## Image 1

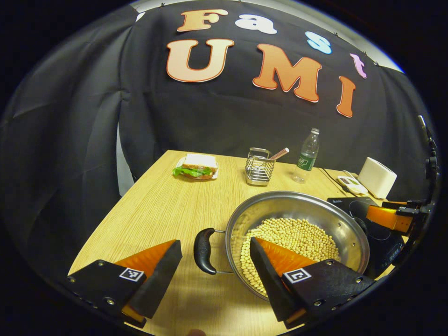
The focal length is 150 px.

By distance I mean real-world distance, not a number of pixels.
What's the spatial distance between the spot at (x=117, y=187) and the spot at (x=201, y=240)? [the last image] 63.2 centimeters
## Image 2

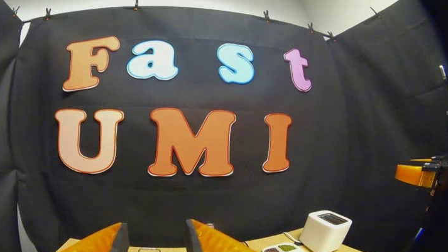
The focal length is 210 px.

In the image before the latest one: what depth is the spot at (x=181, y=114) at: 64.1 centimeters
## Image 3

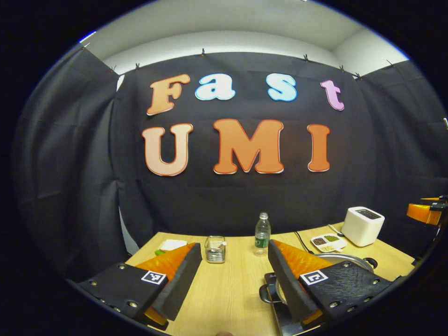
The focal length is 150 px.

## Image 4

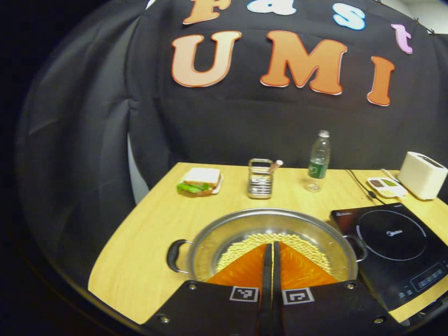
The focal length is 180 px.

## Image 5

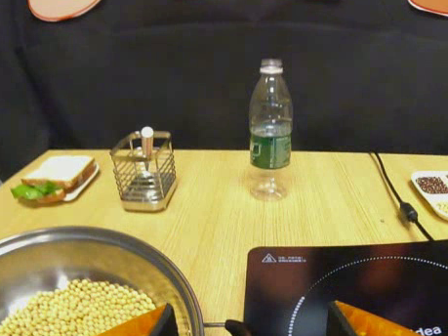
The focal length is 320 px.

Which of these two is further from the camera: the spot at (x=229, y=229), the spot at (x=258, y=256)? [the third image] the spot at (x=229, y=229)
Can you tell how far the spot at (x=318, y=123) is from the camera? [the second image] 88.5 centimeters
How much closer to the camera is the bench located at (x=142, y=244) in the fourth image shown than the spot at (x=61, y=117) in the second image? 27.7 centimeters
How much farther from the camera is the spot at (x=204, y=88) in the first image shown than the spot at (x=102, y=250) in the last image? 28.4 centimeters
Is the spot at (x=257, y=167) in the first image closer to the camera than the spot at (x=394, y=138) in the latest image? yes
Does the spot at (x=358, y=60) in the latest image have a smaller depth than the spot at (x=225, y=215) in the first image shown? no
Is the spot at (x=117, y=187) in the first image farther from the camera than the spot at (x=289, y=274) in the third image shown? yes
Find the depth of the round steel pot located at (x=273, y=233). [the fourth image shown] 29.9 centimeters
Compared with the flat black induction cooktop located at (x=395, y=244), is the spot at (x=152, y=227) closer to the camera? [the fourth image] no
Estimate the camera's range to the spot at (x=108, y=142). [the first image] 47.8 centimeters
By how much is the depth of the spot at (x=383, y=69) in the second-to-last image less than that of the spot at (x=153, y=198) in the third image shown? 40.2 centimeters
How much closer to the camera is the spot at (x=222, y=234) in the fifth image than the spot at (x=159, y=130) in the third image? 34.2 centimeters
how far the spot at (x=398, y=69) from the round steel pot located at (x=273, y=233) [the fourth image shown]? 90.5 centimeters
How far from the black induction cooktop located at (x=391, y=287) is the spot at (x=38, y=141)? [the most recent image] 82.1 centimeters
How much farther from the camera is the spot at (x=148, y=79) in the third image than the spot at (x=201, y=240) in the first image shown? 56.4 centimeters
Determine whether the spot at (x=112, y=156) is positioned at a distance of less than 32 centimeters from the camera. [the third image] no
